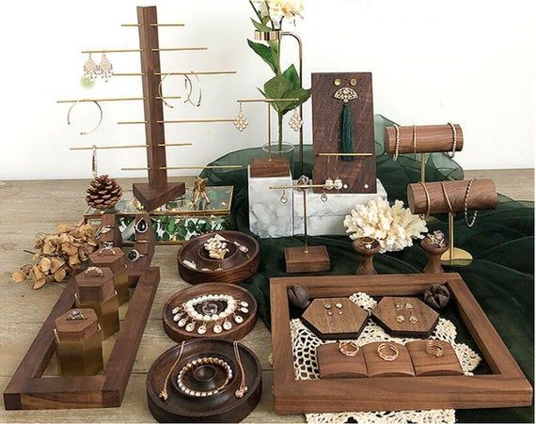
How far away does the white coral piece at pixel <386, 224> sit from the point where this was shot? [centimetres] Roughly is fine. From the viewpoint of this photo, the white coral piece at pixel <386, 224> is 153 cm away.
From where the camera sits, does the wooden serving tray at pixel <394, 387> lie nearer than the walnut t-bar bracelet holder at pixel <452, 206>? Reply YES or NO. YES
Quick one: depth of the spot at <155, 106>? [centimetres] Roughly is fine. The camera sees the spot at <155, 106> at a depth of 162 cm.
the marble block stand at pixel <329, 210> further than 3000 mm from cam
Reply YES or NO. NO
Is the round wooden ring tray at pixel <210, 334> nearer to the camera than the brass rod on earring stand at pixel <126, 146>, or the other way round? Of the two, the brass rod on earring stand at pixel <126, 146> and the round wooden ring tray at pixel <210, 334>, the one nearest the camera is the round wooden ring tray.
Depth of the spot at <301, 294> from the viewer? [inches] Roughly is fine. The distance between the lens and the spot at <301, 294> is 55 in.
